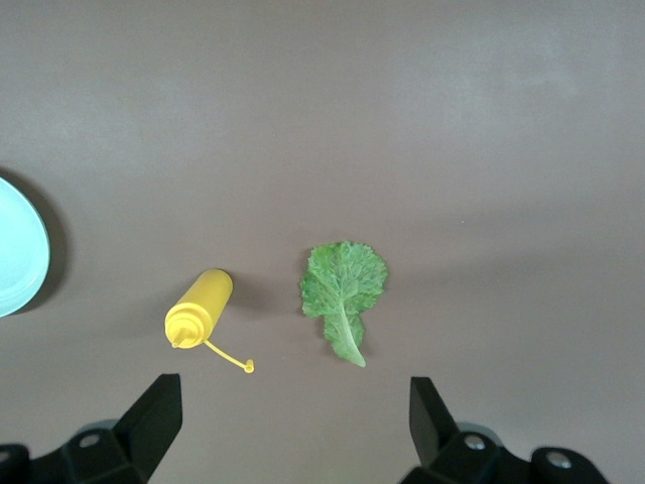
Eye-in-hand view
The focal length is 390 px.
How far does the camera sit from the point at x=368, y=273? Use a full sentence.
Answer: The distance from the camera to the point at x=368, y=273 comes out to 0.528 m.
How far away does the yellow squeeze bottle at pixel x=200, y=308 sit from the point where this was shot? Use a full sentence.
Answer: The depth of the yellow squeeze bottle at pixel x=200, y=308 is 0.392 m.
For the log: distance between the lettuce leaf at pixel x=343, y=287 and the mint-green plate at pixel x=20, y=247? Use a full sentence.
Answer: The distance from the lettuce leaf at pixel x=343, y=287 to the mint-green plate at pixel x=20, y=247 is 0.416 m.
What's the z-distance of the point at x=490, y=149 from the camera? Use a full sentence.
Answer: From where the picture was taken, the point at x=490, y=149 is about 0.514 m away.
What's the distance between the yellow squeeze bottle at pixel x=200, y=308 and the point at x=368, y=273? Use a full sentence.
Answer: The segment joining the yellow squeeze bottle at pixel x=200, y=308 and the point at x=368, y=273 has a length of 0.230 m.
